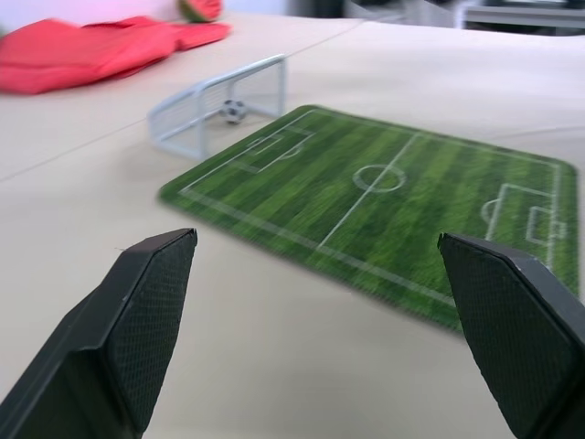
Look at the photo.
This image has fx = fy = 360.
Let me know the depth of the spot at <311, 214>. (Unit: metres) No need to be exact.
0.22m

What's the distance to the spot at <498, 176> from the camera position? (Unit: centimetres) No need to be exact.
25cm

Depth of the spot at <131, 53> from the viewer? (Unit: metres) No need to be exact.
0.46m

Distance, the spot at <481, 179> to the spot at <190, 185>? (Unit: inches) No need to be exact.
8in

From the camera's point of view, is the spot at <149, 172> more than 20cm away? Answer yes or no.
Yes

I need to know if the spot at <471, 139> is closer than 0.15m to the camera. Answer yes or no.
No

